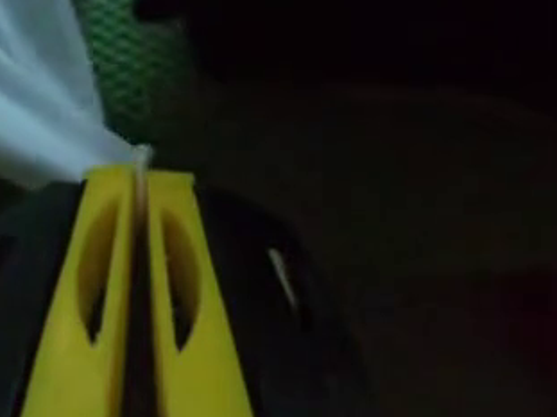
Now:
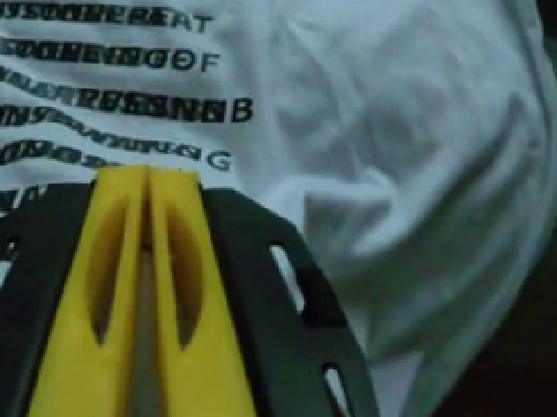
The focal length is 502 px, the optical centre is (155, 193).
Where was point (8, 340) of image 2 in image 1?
on the gripper
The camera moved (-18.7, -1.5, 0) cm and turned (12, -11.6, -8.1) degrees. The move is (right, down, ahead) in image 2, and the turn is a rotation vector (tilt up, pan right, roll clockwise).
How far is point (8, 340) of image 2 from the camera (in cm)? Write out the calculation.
Match in image 1: it moves with the camera, so can't triangulate
Depth by eye ≈ 7.5 cm
